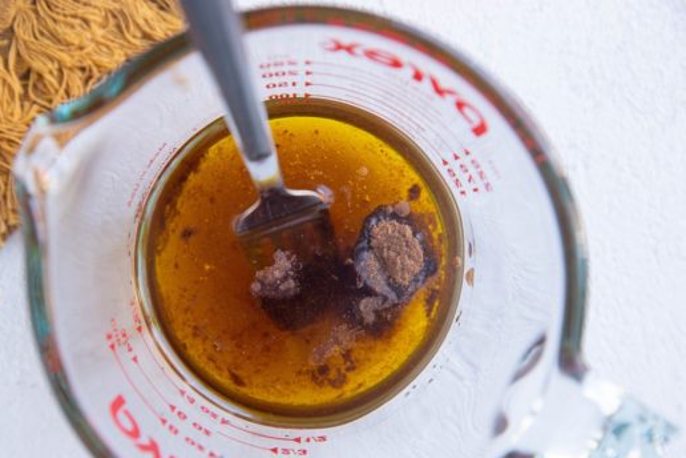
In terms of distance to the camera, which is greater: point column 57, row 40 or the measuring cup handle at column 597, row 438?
point column 57, row 40
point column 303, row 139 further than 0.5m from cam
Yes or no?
no
